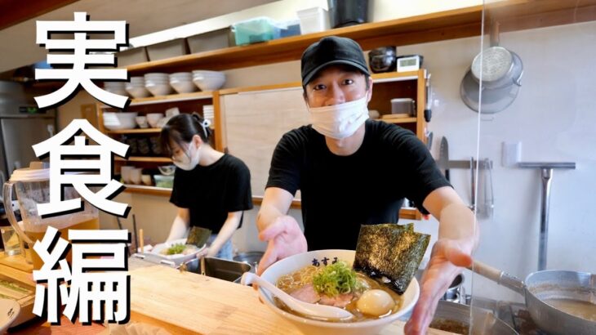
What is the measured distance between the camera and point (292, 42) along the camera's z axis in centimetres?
251

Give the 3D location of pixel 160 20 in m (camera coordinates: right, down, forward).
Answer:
(-0.87, -0.93, 2.06)

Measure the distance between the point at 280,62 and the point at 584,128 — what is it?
216 cm

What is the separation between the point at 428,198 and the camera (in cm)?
113

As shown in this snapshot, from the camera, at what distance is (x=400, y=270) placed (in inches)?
29.7

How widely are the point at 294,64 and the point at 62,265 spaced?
88.7 inches

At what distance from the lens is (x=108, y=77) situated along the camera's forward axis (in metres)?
1.62

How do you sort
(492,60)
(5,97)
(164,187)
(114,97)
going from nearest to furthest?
(114,97)
(492,60)
(164,187)
(5,97)

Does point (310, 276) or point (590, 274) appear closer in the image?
point (310, 276)

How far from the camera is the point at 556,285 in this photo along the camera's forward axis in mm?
1212

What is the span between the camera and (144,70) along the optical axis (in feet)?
11.5

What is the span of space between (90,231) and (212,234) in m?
1.14

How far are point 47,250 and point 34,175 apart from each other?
0.96 ft

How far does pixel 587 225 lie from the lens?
5.53ft

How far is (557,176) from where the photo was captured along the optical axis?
1.97 metres

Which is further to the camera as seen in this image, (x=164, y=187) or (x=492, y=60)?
(x=164, y=187)

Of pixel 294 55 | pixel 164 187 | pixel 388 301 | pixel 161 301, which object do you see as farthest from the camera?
pixel 164 187

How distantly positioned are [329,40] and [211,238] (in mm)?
1647

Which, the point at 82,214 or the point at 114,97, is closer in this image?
the point at 82,214

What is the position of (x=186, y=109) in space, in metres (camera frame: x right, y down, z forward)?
(-1.20, -0.63, 3.51)

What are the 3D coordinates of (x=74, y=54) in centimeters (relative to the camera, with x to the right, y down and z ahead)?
(-106, -54, 155)

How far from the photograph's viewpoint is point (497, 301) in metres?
1.22

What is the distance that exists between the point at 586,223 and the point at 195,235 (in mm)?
2215
